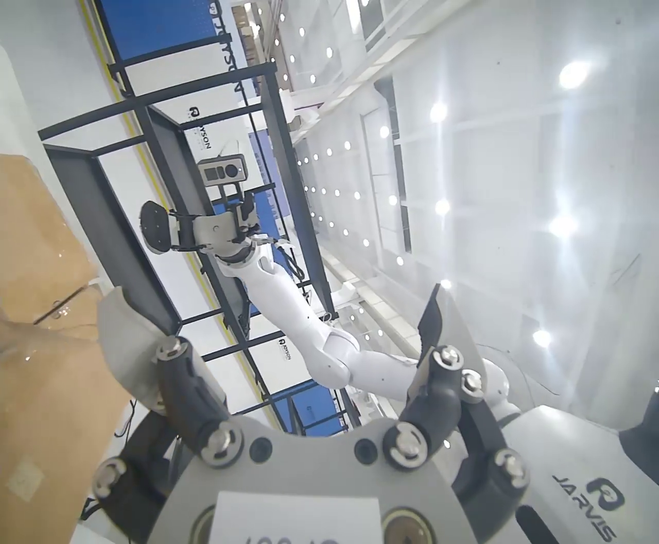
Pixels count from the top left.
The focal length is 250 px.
[INFO] less depth (pixel (410, 57) vs pixel (370, 259)): Pixel (410, 57)
[INFO] true distance pixel (102, 62) to pixel (436, 53): 4.63 m
[INFO] far object pixel (393, 291) vs pixel (436, 53): Pixel (393, 291)
[INFO] far object pixel (516, 56) vs pixel (102, 62): Pixel (516, 56)
[INFO] dist pixel (393, 291) to pixel (410, 57): 4.60 m
[INFO] pixel (364, 113) to pixel (516, 56) straight line: 2.73 m
[INFO] camera-to-pixel (364, 113) distance: 5.11 m
